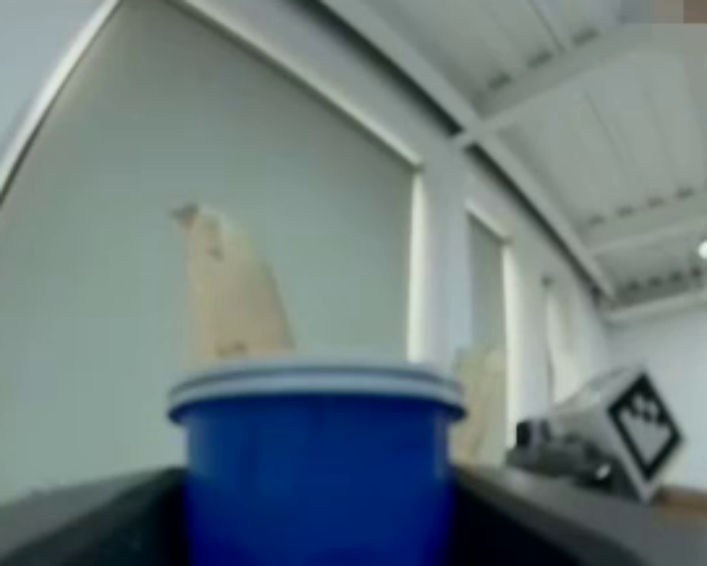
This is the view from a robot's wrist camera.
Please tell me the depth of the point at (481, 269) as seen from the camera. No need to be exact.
I'd estimate 219 cm.
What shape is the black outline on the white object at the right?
It is a square outline, tilted so that it looks like a diamond.
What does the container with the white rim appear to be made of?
It looks like it is made of paper or plastic.
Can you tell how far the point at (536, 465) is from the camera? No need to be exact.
Depth: 22 cm.
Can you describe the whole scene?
A blue cup with a white rim is held close to the camera between dark gripper fingers in a bright indoor room. Behind it are pale wall panels or covered windows, with tan shapes in front of or on them, and a white beamed ceiling above. On the right there is a dark device beside a white object with a black-and-white marker pattern.
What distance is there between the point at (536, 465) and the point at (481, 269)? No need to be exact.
It comes to 207 cm.
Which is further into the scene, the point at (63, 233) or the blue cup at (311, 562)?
The more distant is the point at (63, 233).
